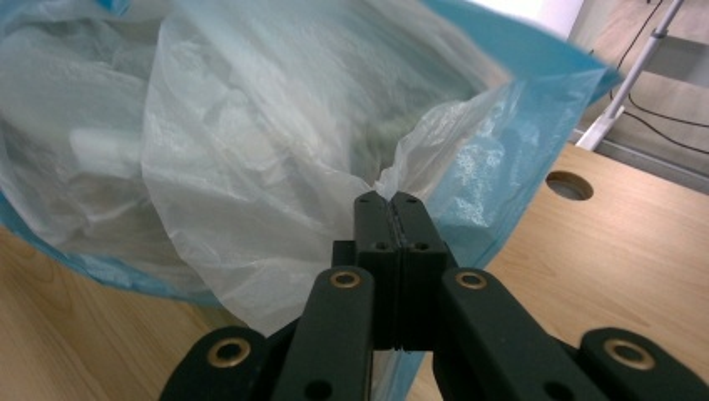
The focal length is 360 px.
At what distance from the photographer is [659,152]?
1.50 m

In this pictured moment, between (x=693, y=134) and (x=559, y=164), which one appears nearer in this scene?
(x=559, y=164)

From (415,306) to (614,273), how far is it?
12.72 inches

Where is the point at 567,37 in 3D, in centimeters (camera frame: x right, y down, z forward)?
(87.7, -66.6, 147.9)

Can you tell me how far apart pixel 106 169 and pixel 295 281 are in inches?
3.65

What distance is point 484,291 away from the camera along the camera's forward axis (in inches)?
2.62

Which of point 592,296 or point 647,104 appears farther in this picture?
point 647,104

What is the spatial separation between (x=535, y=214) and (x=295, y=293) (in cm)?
30.1

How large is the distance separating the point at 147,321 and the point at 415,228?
0.27 meters

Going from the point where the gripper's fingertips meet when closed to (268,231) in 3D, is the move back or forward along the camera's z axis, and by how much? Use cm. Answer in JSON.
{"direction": "forward", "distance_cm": 3.9}

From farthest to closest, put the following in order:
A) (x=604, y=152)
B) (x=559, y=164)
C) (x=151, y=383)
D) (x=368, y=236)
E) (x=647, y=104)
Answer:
(x=647, y=104), (x=604, y=152), (x=559, y=164), (x=151, y=383), (x=368, y=236)

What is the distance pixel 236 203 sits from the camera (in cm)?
14.9

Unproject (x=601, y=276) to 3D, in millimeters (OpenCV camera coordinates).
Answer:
(216, 67, 314)

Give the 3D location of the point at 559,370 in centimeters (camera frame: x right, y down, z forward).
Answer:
(2.8, 2.4, 5.0)

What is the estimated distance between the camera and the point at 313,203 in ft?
0.49

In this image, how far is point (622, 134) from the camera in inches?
62.53

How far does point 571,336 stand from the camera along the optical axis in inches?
10.78

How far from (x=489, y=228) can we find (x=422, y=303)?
5.4cm

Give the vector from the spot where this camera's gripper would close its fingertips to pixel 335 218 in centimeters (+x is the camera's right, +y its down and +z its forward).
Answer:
(-1.6, 0.1, 3.4)

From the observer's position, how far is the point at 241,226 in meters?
0.15

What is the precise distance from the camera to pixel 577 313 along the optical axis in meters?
0.29

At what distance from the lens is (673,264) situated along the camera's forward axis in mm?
326

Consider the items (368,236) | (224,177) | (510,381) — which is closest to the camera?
(510,381)

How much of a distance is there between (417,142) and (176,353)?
232 mm

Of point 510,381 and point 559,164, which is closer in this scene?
point 510,381

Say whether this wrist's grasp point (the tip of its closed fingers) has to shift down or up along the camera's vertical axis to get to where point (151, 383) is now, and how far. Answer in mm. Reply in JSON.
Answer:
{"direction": "down", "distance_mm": 117}

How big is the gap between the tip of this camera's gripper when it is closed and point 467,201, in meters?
0.03
